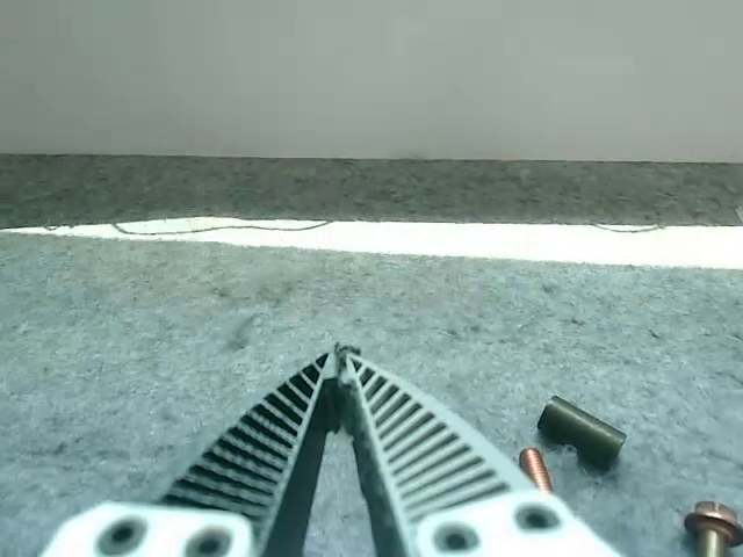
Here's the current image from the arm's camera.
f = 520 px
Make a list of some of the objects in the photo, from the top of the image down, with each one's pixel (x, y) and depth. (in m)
- dark metal cylinder: [597, 442], 0.226 m
- copper screw: [532, 462], 0.226 m
- copper screw: [718, 528], 0.199 m

